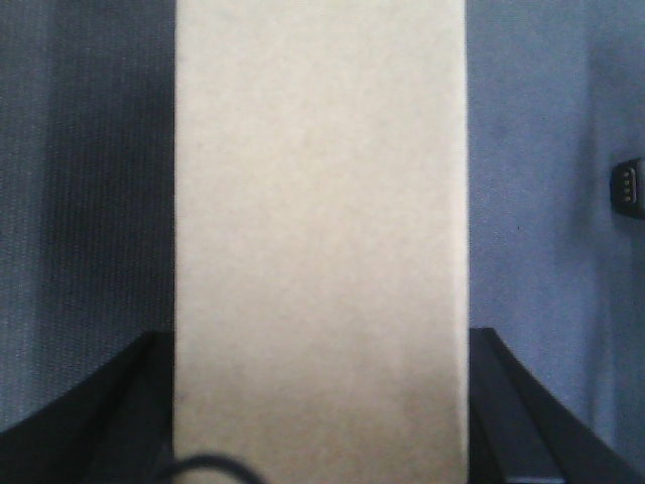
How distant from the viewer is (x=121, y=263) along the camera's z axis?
0.227m

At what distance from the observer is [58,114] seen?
0.220 meters

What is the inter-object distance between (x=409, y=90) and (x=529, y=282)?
30.4 centimetres

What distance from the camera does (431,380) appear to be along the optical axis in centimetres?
7.6

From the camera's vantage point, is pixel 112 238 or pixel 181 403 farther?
pixel 112 238

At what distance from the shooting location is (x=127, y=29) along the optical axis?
0.236 m

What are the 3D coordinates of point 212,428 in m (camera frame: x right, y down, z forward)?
(-0.016, 0.032, 0.078)

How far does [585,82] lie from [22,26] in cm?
38.0

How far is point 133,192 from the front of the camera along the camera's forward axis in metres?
0.232

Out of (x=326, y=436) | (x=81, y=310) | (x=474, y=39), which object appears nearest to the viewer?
(x=326, y=436)

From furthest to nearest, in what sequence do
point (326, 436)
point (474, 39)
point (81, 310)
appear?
point (474, 39) → point (81, 310) → point (326, 436)

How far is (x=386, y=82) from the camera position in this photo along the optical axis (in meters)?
0.080

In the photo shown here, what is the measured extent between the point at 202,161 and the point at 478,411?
0.058 m

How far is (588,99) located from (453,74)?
37.1cm

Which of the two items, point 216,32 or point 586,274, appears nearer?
point 216,32

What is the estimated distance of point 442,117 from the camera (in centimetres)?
7.9

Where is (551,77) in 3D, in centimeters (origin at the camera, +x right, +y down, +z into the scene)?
(17.6, -10.7, 37.1)

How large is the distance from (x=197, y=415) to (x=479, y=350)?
4.9 centimetres

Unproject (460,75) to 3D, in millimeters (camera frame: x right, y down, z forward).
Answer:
(23, -24, 80)

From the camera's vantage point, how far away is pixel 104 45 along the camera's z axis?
0.231 meters

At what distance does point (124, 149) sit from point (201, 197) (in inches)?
6.62

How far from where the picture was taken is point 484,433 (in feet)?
0.235

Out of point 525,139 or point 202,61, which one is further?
point 525,139
